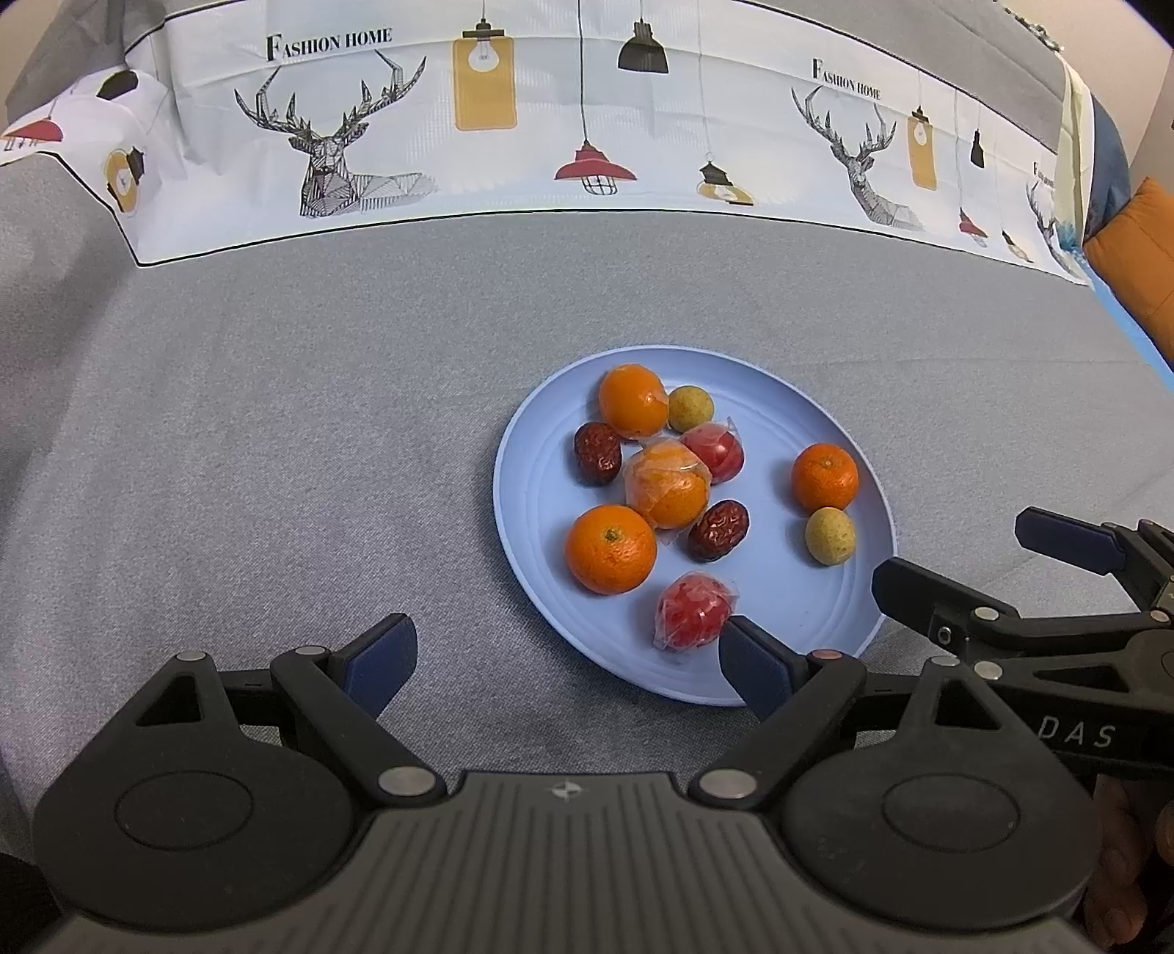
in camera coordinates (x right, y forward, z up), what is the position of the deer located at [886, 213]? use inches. (15.9, 21.7, 14.1)
